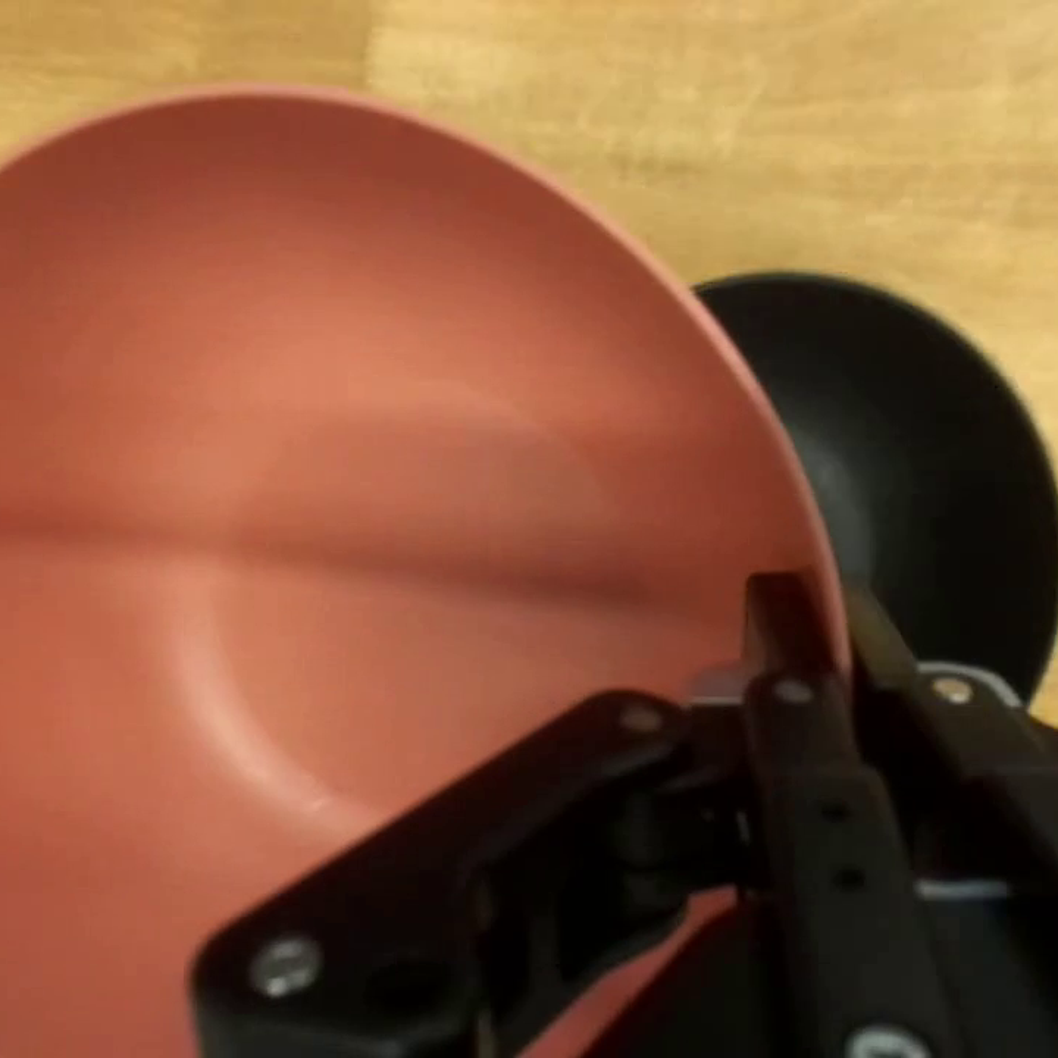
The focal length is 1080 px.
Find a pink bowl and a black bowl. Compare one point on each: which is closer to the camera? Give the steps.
Pink bowl: pixel (372, 443), depth ≈ 21.4 cm
Black bowl: pixel (945, 470), depth ≈ 35.3 cm
Comparison: 21.4 < 35.3
Closer: pink bowl
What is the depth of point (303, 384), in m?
0.209
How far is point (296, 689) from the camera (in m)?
0.227
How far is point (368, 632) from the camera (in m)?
0.225
